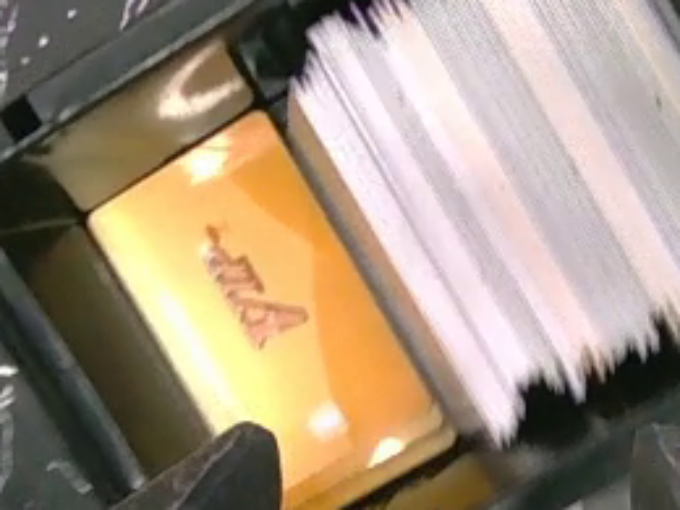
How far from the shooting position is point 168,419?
27.8 centimetres

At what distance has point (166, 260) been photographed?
0.967 feet

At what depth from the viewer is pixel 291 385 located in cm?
29.0

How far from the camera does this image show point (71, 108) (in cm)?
22.8

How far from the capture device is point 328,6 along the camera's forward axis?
8.86 inches

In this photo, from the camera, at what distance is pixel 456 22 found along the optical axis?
224 mm

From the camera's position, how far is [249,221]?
289 mm

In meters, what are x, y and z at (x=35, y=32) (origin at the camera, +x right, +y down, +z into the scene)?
(-0.076, -0.056, 0.307)

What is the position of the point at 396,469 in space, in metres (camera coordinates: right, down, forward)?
(0.015, 0.054, 0.285)

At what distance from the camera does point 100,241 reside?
29.8cm

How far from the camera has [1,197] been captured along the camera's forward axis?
0.248m

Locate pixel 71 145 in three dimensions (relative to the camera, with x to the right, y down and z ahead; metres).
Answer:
(-0.054, -0.022, 0.246)
